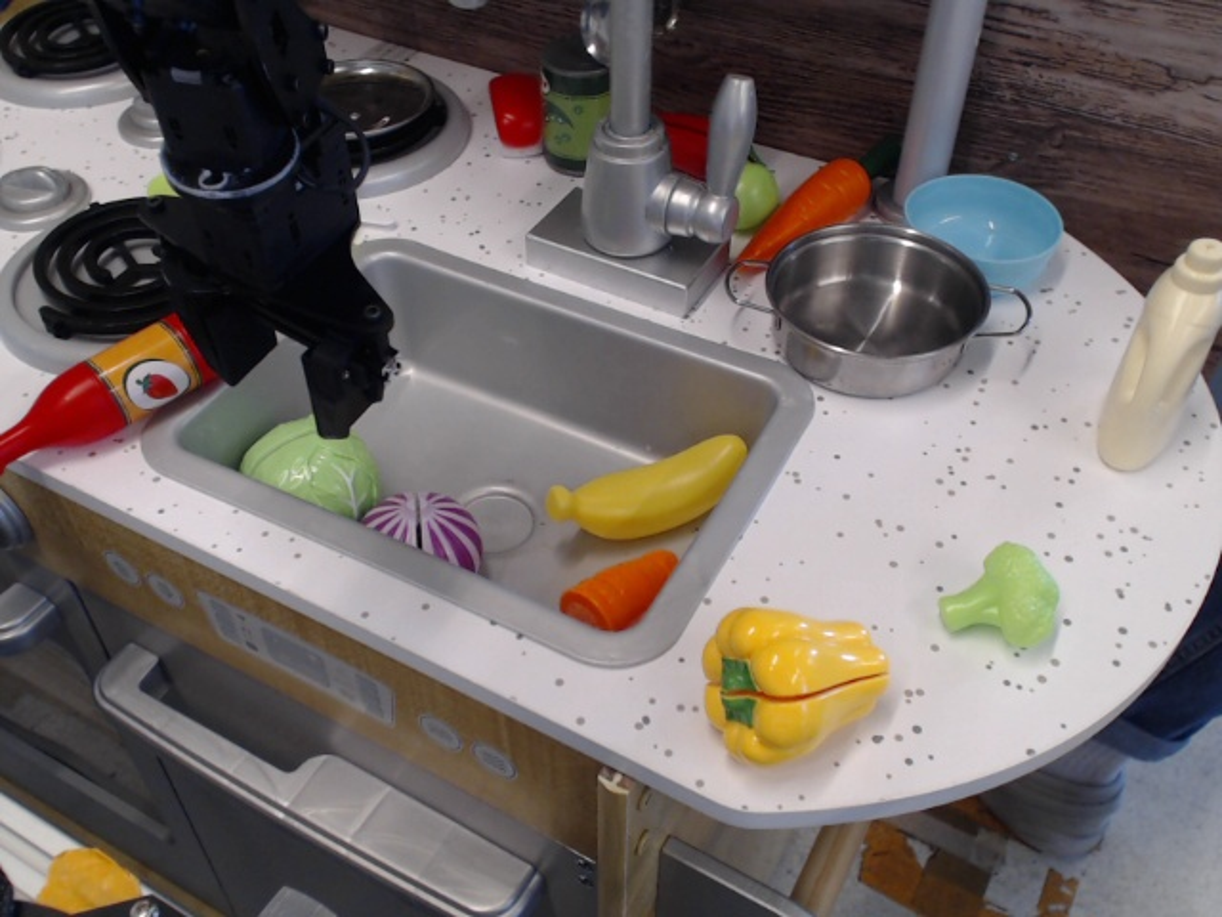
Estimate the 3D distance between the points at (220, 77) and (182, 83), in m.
0.012
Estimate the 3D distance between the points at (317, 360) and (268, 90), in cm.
9.2
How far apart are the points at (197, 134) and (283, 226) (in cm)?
4.0
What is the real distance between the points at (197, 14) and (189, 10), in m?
0.004
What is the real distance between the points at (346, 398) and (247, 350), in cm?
6.8
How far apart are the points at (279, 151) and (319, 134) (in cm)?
1.6
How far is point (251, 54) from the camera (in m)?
0.314
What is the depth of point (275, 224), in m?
0.352
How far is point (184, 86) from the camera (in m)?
0.311
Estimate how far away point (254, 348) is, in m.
0.437
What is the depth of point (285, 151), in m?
0.342
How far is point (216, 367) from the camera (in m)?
0.424
